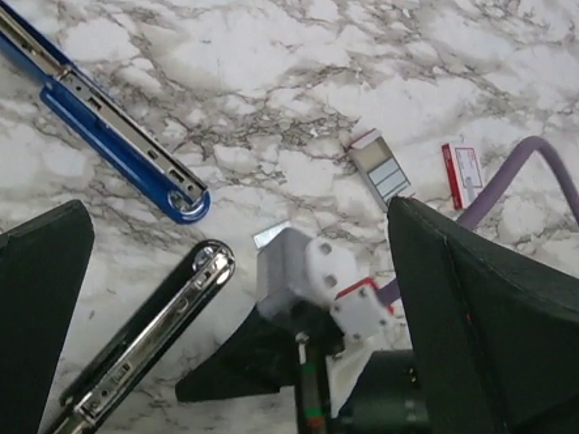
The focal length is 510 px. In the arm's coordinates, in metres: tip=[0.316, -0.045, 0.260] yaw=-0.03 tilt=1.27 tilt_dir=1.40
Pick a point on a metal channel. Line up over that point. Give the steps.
Metal channel: at (77, 86)
Where the gripper would land: (110, 287)
Gap right in the image ≈ -0.040 m
Gap up in the image ≈ 0.136 m
Image right, in the arm's axes = (cos(yaw), sin(yaw)) = (cos(-0.03), sin(-0.03)) = (1.000, -0.030)
Image up, in the arm's axes = (-sin(yaw), cos(yaw)) = (0.030, 1.000)
Move = gap right × image right + gap up × image up = -0.040 × (1.000, -0.030) + 0.136 × (0.030, 1.000) = (-0.036, 0.137) m
New position = tip + move = (0.316, -0.045) + (-0.036, 0.137) = (0.280, 0.092) m
Length of the move = √((-0.036)² + 0.137²) = 0.142 m
Already lined up (within 0.02 m)? 0.142 ≥ 0.02, so no
